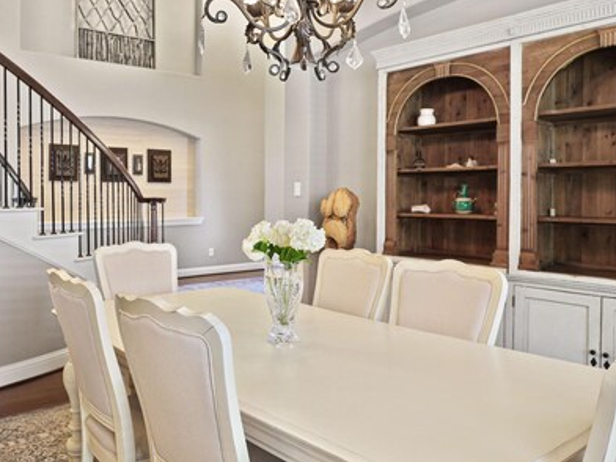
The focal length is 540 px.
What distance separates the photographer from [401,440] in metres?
1.28

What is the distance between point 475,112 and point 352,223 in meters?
1.16

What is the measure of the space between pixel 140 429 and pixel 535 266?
2.40 m

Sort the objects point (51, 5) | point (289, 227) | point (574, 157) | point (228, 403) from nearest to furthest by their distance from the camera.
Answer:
point (228, 403) → point (289, 227) → point (574, 157) → point (51, 5)

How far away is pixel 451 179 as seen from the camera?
13.6ft

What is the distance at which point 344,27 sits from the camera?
2645 millimetres

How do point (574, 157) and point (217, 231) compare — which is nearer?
point (574, 157)

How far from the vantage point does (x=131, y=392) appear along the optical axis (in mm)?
2366

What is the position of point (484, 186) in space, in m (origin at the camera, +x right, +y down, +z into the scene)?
(1.21, -0.32, 3.97)

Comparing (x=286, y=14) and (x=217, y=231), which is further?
(x=217, y=231)

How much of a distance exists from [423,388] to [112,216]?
221 inches

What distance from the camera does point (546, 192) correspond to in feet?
11.6

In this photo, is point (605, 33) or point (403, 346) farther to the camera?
point (605, 33)

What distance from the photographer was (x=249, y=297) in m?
2.92

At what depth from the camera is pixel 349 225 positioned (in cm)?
414

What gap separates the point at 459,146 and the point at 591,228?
39.6 inches

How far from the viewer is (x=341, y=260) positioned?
114 inches

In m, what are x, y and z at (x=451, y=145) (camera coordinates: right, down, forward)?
(1.03, -0.63, 4.12)

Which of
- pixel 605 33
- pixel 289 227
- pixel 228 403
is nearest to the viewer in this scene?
pixel 228 403

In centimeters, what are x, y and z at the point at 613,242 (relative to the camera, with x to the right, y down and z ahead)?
(178, 6, 348)

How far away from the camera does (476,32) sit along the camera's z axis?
3.43 m

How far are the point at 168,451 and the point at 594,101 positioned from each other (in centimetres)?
314

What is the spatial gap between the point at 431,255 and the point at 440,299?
5.24 ft
